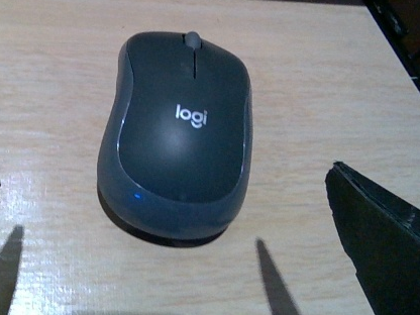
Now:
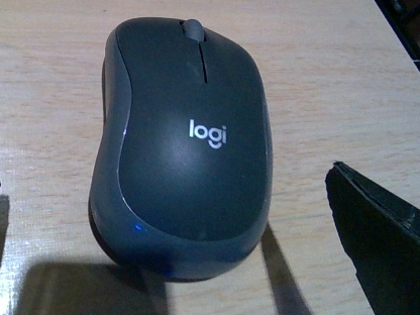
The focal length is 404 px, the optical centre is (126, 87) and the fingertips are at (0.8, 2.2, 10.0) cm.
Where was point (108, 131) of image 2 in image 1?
[113, 116]
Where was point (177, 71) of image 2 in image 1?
[171, 69]
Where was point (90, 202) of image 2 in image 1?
[97, 176]
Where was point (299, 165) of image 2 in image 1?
[288, 161]
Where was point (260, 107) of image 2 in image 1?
[243, 100]
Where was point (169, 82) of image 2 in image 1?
[163, 77]
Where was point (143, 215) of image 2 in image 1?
[136, 179]
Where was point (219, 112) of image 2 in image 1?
[203, 101]
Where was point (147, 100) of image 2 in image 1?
[144, 91]
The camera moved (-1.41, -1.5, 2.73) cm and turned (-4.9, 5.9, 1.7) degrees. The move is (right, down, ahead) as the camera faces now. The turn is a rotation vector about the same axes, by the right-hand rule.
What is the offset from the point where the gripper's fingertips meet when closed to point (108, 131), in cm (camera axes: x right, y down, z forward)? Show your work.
In image 1: (113, 116)
Lens distortion: small
Corrected for the turn = (113, 116) rotated by (4.9, -5.9, -1.7) degrees = (71, 82)
Disparity in y = 82 − 131 = -49 px
Pixels from centre = 82 − 87 = -5 px
Depth = (focal length × move down − pixels from centre × move ahead) / disparity = (404 × (-1.5) − (-5) × 2.73) / (-49) = (-606 − (-13.65)) / (-49) = -592.35 / (-49) = 12.1 cm
Right of the camera = (x − centre x) × depth / focal length = (108 − 126) × 12.1 / 404 = -0.5 cm
Down from the camera = (y − centre y) × depth / focal length = (131 − 87) × 12.1 / 404 = 1.3 cm
From the fingertips = (right, down, depth) − fingertips = (-0.5, 1.3, 12.1) − (0.8, 2.2, 10.0) = (-1.3, -0.9, 2.1) cm
Between the fingers? no
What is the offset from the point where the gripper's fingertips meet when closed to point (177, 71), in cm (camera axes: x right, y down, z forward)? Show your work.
In image 1: (171, 69)
Lens distortion: small
Corrected for the turn = (171, 69) rotated by (4.9, -5.9, -1.7) degrees = (128, 34)
Disparity in x = 128 − 177 = -49 px
Pixels from centre = 128 − 126 = 2 px
Depth = (focal length × move right − pixels from centre × move ahead) / disparity = (404 × (-1.41) − 2 × 2.73) / (-49) = (-569.64 − 5.46) / (-49) = -575.1 / (-49) = 11.7 cm
Right of the camera = (x − centre x) × depth / focal length = (177 − 126) × 11.7 / 404 = 1.5 cm
Down from the camera = (y − centre y) × depth / focal length = (71 − 87) × 11.7 / 404 = -0.5 cm
From the fingertips = (right, down, depth) − fingertips = (1.5, -0.5, 11.7) − (0.8, 2.2, 10.0) = (0.7, -2.7, 1.7) cm
Between the fingers? no
